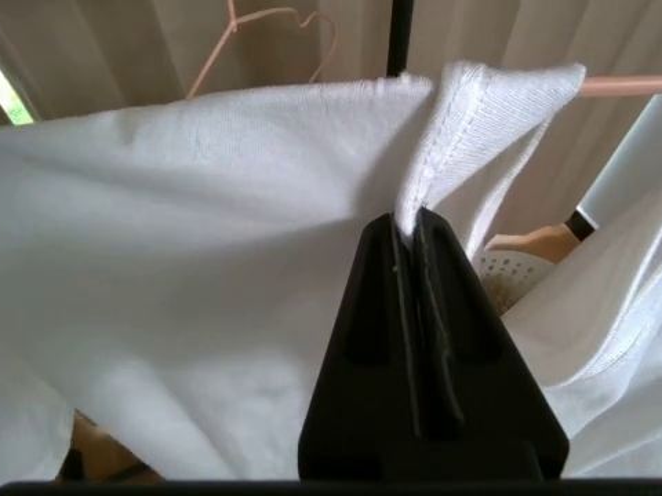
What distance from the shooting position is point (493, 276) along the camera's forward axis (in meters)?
1.337

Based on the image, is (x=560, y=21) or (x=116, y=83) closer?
(x=116, y=83)

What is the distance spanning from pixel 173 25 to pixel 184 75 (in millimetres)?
81

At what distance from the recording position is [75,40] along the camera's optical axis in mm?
621

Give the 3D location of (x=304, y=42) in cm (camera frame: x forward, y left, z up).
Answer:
(74.6, 4.3, 34.1)

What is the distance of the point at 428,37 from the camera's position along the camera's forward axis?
2.714 ft

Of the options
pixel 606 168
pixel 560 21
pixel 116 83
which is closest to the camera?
pixel 116 83

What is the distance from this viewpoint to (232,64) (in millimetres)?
736

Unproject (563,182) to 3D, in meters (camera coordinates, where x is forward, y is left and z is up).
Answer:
(1.486, -0.808, 0.228)

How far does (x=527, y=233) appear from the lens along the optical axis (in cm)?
169.4

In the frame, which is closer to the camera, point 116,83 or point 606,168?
point 116,83

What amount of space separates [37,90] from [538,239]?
163.4 cm

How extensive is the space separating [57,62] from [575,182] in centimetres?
152.5

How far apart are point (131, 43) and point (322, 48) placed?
0.948 feet

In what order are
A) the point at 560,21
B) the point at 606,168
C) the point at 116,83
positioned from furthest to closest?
the point at 606,168 > the point at 560,21 > the point at 116,83

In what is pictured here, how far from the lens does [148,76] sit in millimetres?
698

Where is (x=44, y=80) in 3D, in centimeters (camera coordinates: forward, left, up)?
(65.2, 39.2, 23.1)

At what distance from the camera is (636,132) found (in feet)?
4.485

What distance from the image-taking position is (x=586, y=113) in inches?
48.15

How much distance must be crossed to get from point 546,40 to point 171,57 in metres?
0.770

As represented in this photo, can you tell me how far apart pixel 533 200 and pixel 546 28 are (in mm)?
715

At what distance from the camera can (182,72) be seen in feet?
2.328
